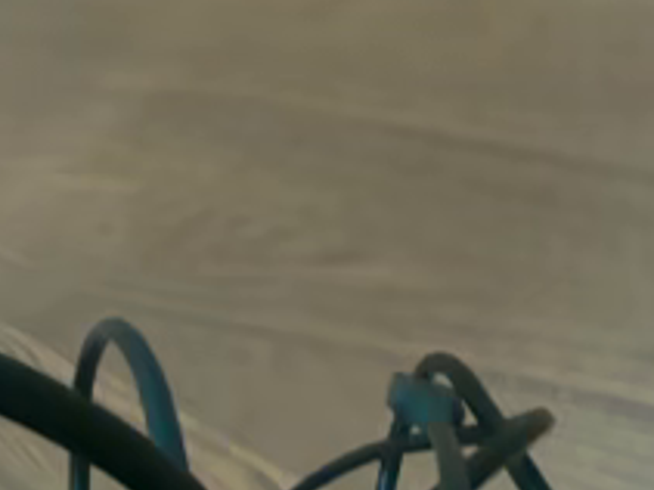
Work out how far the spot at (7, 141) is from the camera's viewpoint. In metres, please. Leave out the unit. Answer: 0.770
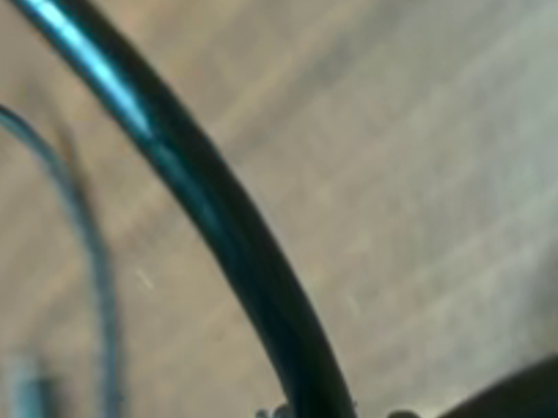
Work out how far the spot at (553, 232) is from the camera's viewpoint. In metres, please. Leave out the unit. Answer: 0.172
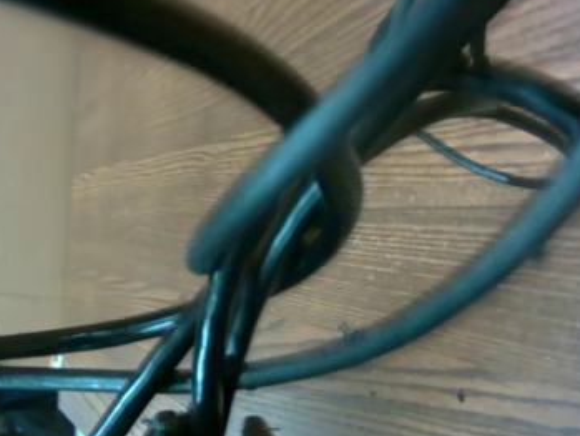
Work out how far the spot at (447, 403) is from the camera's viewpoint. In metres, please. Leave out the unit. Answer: 0.321
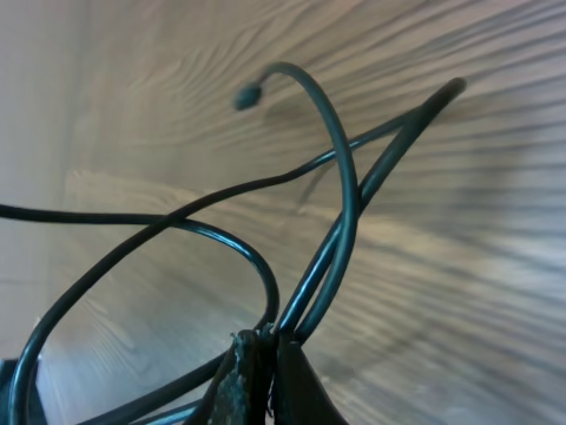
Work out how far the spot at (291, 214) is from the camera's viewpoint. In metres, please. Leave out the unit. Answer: 0.221
